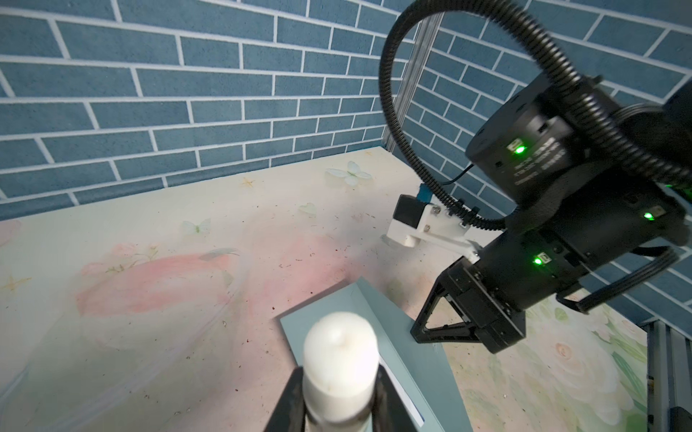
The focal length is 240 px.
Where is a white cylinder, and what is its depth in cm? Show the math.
Location: (340, 347)
Opposite edges: (303, 367), (377, 368)
Size in pixels = sqrt((377 - 303)**2 + (368 - 367)**2) = 74 px
Physical size ~ 2.2 cm
Distance from the camera = focal length * physical size / size in pixels = 240 * 2.2 / 74 = 7.1 cm
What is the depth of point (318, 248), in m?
0.42
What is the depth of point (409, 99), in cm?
72.2
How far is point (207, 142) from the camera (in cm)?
46.3
